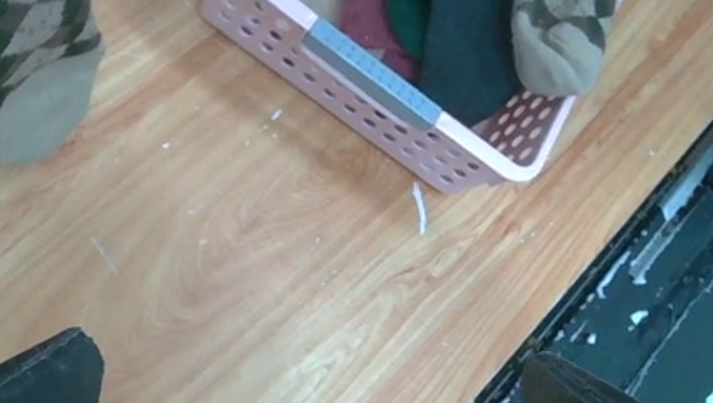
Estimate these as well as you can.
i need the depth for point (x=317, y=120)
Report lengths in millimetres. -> 463 millimetres
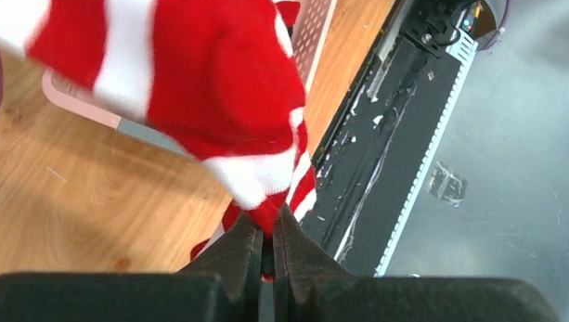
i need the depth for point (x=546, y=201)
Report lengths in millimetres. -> 589 millimetres
